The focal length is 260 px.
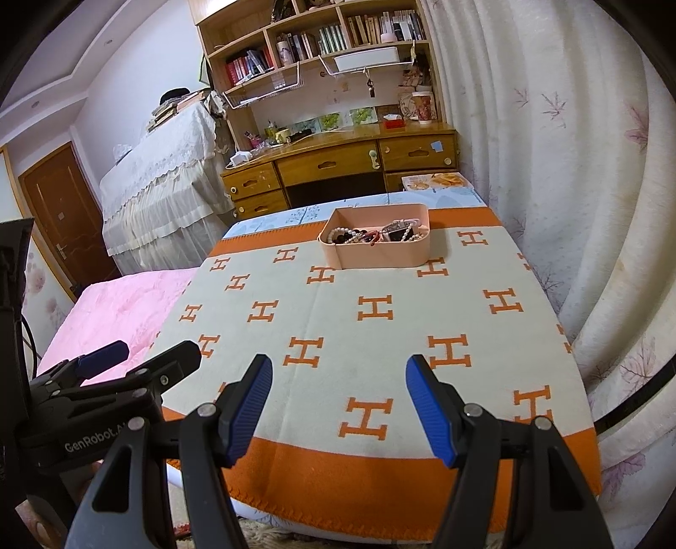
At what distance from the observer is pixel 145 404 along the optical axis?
0.076 metres

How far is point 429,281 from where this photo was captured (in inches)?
13.58

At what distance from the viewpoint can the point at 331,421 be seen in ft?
0.773

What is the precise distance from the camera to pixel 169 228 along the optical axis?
1349mm

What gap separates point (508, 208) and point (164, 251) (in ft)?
6.208

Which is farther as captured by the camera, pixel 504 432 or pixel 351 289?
pixel 351 289

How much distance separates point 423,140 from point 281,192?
0.728 meters

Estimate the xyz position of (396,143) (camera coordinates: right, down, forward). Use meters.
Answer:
(0.247, -0.628, 0.957)

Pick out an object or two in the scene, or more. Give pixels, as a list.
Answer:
- pale curtain [571, 169]

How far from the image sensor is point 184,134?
1.109 meters

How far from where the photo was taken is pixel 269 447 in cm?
22.5

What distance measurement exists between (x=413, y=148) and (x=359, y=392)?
3.424 ft

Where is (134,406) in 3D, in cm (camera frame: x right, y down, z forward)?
(-8.4, 4.8, 7.3)

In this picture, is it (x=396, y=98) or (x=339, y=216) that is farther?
(x=396, y=98)

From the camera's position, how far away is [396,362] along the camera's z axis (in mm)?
268

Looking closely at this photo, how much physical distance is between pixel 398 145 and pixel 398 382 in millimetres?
1028

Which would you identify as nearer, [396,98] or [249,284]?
[249,284]

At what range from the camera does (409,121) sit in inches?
43.50
